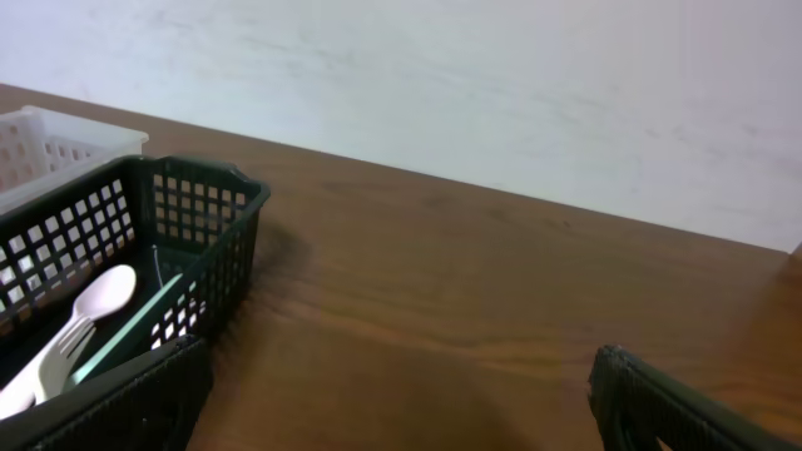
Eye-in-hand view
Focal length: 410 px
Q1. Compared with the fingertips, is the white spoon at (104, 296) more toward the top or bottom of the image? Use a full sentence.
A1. The white spoon at (104, 296) is closer to the top edge than the fingertips.

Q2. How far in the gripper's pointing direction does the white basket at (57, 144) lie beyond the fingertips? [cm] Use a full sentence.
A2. The remaining forward travel before the fingers are even with the white basket at (57, 144) is 28.8 centimetres.

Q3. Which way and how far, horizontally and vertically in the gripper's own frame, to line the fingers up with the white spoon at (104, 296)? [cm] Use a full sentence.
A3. The in-plane displacement from the gripper axis to the white spoon at (104, 296) amounts to 21.5 centimetres left and 10.0 centimetres down.

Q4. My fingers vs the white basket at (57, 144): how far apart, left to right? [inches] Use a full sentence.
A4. The left-right offset of the white basket at (57, 144) with respect to the end effector is 12.3 inches left.

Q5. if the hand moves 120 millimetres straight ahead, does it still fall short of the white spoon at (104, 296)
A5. Yes.

